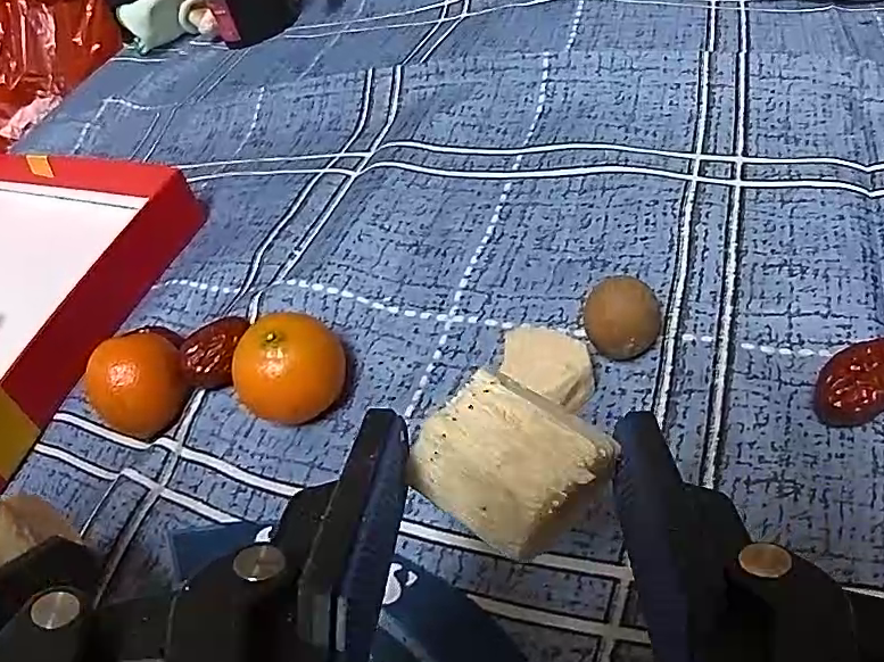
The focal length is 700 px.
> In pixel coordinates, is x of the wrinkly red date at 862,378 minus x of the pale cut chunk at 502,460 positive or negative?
positive
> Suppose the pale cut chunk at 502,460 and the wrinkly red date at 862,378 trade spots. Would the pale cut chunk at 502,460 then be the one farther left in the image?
no
